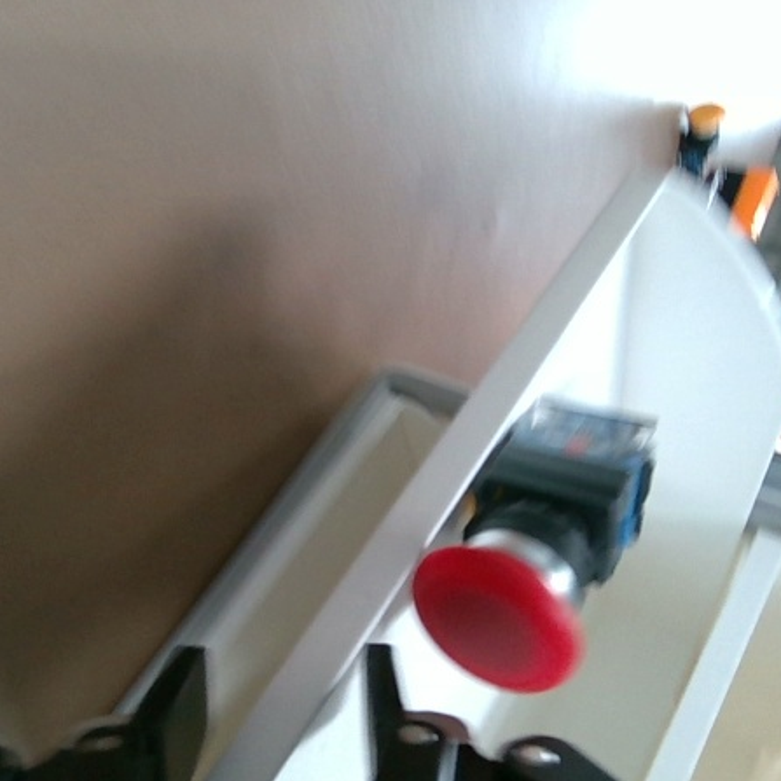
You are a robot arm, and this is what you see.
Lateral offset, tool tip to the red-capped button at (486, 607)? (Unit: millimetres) 43 mm to the right, more or less.
